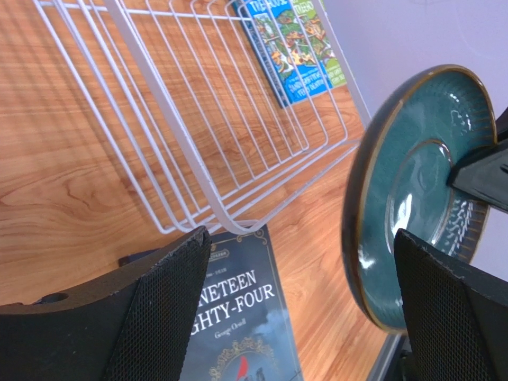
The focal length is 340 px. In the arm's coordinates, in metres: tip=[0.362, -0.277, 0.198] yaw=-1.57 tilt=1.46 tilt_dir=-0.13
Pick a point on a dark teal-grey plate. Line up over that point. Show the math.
Dark teal-grey plate: pixel (432, 123)
Going straight down, the gripper lands at: (300, 237)
Error right in the picture ≈ 0.041 m
Error up in the picture ≈ 0.063 m
Picture right, in the arm's axes = (cos(yaw), sin(yaw)) = (cos(-1.57), sin(-1.57)) = (0.001, -1.000)
Picture up, in the arm's axes = (-sin(yaw), cos(yaw)) = (1.000, 0.001)
Move = error right * picture right + error up * picture up = 0.041 * (0.001, -1.000) + 0.063 * (1.000, 0.001) = (0.063, -0.041) m
Goal = tip + move = (0.362, -0.277) + (0.063, -0.041) = (0.425, -0.318) m
Distance to move = sqrt(0.063^2 + (-0.041)^2) = 0.075 m
Lined up before moving (within 0.02 m)? 0.075 >= 0.02, so no
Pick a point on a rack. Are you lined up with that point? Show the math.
Rack: pixel (223, 148)
Going straight down, the gripper lands at: (300, 237)
Error right in the picture ≈ 0.073 m (as if seen from straight overhead; perspective puts the point's pixel left of the landing spot)
Error up in the picture ≈ 0.182 m
Picture right, in the arm's axes = (cos(yaw), sin(yaw)) = (cos(-1.57), sin(-1.57)) = (0.001, -1.000)
Picture up, in the arm's axes = (-sin(yaw), cos(yaw)) = (1.000, 0.001)
Move = error right * picture right + error up * picture up = 0.073 * (0.001, -1.000) + 0.182 * (1.000, 0.001) = (0.182, -0.073) m
Goal = tip + move = (0.362, -0.277) + (0.182, -0.073) = (0.544, -0.350) m
Distance to move = sqrt(0.182^2 + (-0.073)^2) = 0.196 m
Lined up (within 0.02 m)? 0.196 >= 0.02, so no
